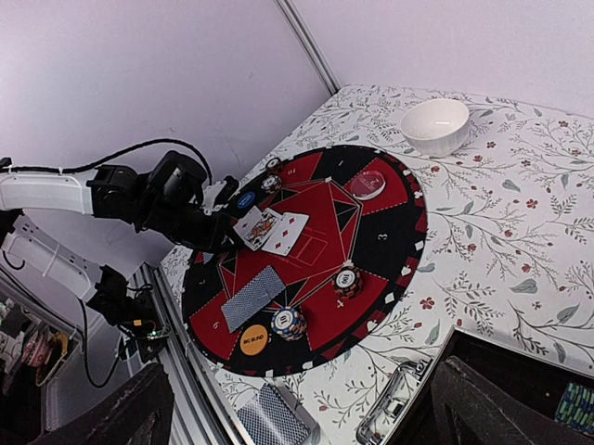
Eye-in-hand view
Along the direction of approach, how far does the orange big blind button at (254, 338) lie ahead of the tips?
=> 0.258 m.
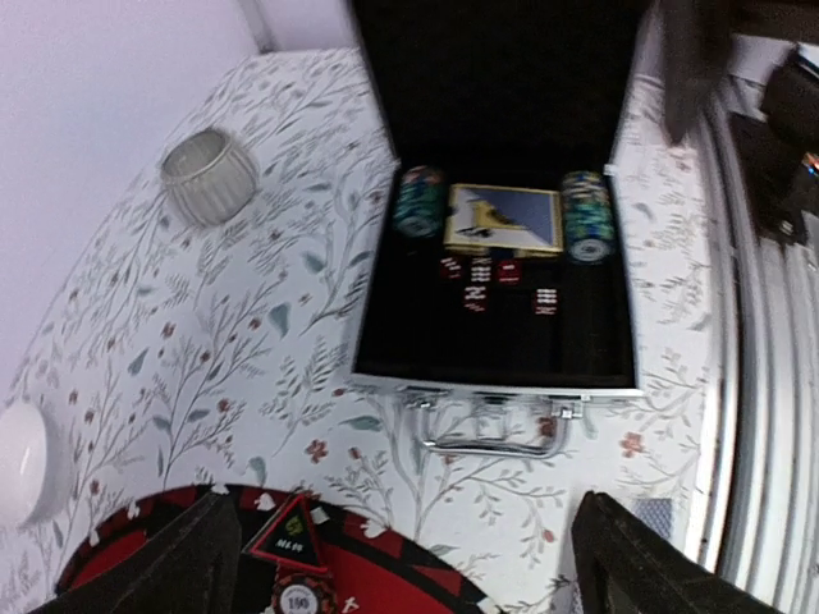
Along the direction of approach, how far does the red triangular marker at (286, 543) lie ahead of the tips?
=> 0.106 m.
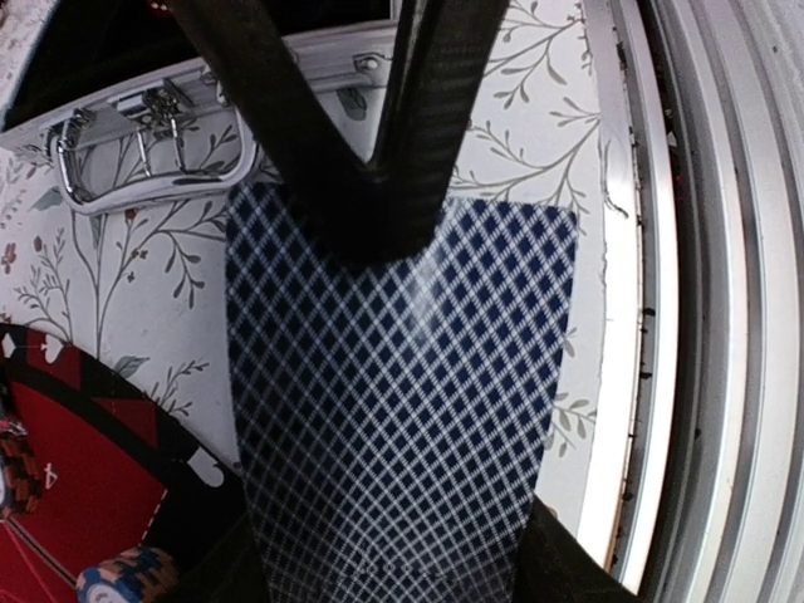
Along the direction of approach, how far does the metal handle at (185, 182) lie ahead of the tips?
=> 0.084 m.
